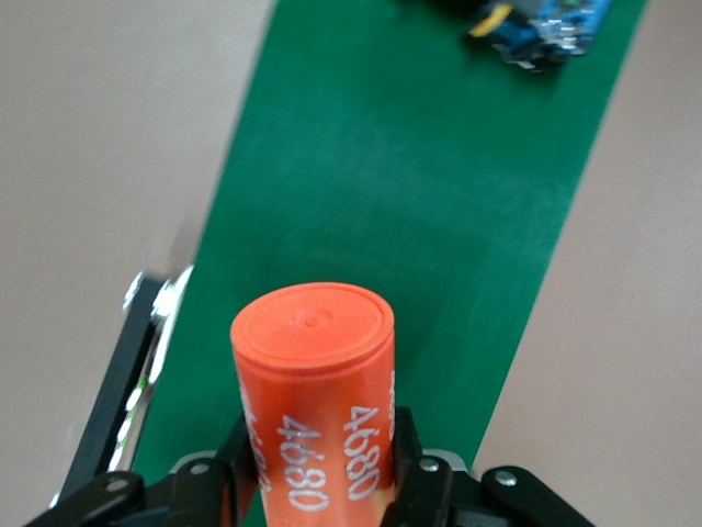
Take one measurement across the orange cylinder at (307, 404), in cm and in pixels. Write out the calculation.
True span ≈ 4.3 cm
Opposite edges: (244, 406), (394, 403)
Span in the image = √((394 − 244)² + (406 − 403)²) = 150 px
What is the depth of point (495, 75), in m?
0.17
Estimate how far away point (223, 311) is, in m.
0.17
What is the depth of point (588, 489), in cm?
30.6
